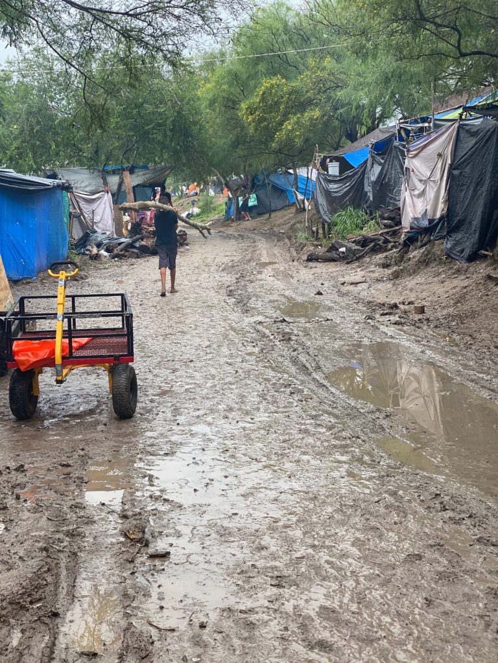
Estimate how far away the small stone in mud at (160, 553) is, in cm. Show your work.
Edges: (147, 554), (170, 553)
True size ≈ 12.2 cm
Size in pixels = sqrt((170 - 147)^2 + (554 - 553)^2) = 23 px
Focal length ≈ 660 px
Depth = focal length * true size / size in pixels = 660 * 12.2 / 23 = 350.1 cm
